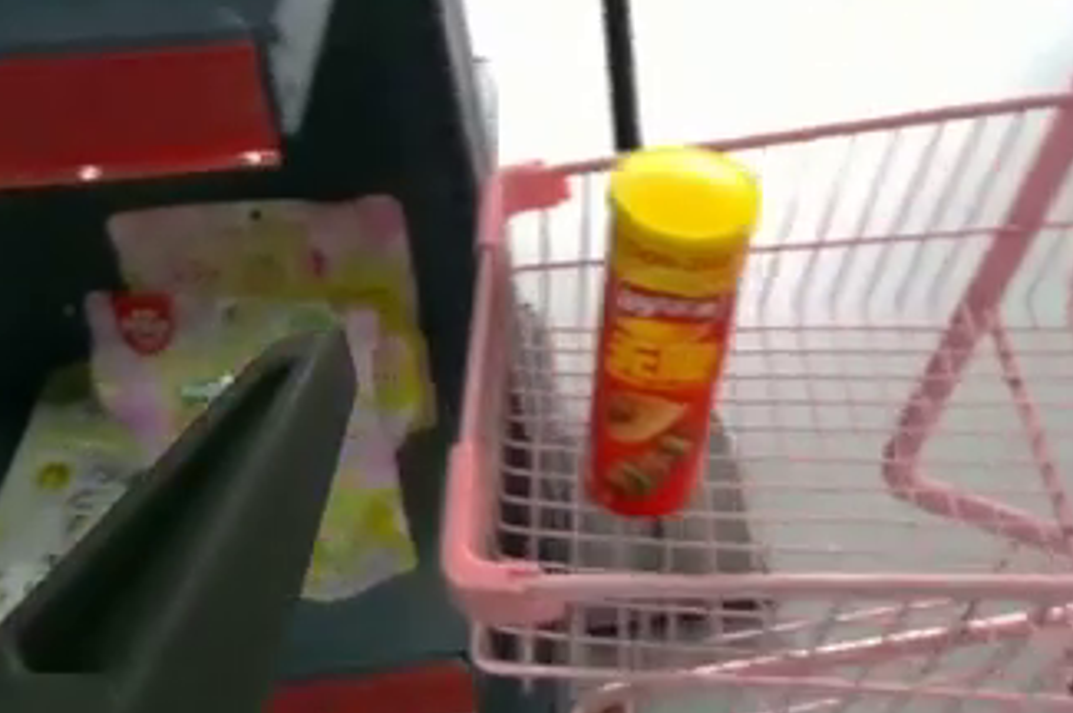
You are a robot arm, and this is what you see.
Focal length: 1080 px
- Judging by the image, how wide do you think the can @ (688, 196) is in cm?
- 6.1 cm
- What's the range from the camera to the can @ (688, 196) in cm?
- 48.5 cm
